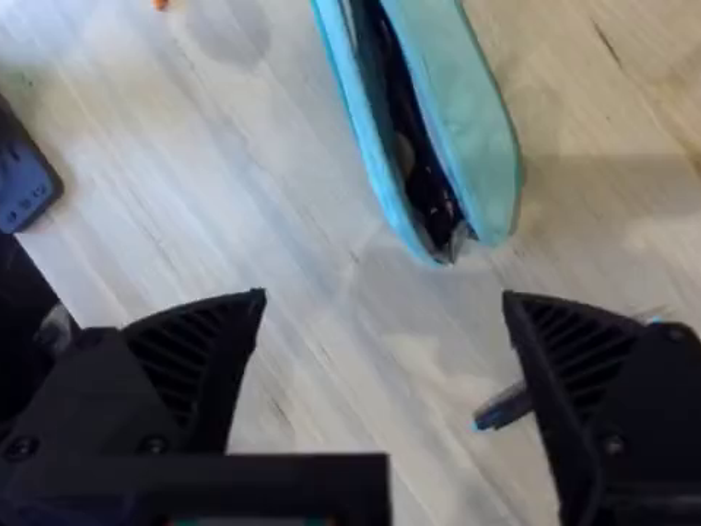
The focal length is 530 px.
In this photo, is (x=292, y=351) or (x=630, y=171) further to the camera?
(x=292, y=351)

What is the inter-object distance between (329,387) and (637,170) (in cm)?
26.1

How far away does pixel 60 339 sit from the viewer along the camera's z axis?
4.757 ft

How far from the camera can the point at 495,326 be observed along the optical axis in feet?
1.196

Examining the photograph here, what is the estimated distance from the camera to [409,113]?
31.3 cm

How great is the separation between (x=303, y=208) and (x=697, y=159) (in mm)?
255

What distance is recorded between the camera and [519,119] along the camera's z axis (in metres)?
0.334

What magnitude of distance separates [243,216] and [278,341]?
3.86 inches

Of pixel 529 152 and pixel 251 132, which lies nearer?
pixel 529 152

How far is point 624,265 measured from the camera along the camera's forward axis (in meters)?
0.333

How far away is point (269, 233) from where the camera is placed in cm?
39.8

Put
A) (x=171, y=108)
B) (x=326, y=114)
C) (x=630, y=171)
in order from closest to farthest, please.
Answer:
(x=630, y=171) → (x=326, y=114) → (x=171, y=108)

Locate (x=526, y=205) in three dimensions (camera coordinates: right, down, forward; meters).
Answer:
(0.115, -0.038, 0.343)

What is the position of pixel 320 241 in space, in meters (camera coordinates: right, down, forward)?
(-0.021, -0.015, 0.388)

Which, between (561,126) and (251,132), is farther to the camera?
(251,132)

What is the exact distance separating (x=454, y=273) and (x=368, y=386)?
0.108 meters

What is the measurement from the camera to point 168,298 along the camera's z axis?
0.434m

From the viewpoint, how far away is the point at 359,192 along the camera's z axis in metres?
0.373

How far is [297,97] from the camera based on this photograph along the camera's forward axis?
0.372 meters

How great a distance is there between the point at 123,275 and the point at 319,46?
0.239 m

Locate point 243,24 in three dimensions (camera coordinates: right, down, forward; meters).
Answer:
(-0.074, -0.166, 0.373)

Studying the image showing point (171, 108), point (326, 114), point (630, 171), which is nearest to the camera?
point (630, 171)

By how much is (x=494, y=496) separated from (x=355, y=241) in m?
0.212
